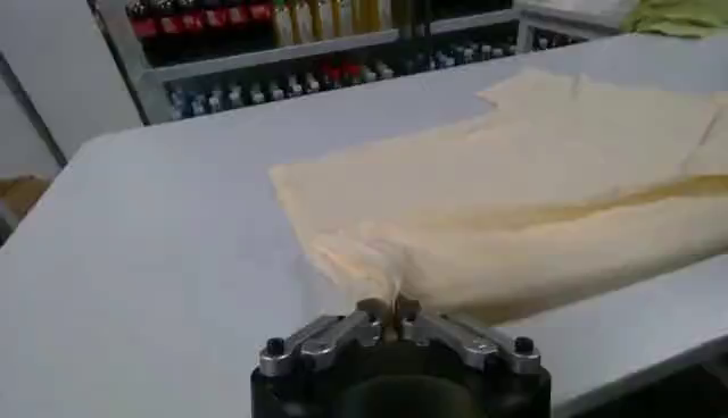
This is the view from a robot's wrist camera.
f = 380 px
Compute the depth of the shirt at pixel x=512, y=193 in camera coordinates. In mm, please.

about 371 mm

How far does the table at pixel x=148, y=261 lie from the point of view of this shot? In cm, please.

about 34 cm

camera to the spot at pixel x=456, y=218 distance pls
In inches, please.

about 13 in

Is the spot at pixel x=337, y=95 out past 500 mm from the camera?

yes

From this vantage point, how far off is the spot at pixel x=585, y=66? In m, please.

about 0.66 m

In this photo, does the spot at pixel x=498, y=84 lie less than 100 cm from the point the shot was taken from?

yes

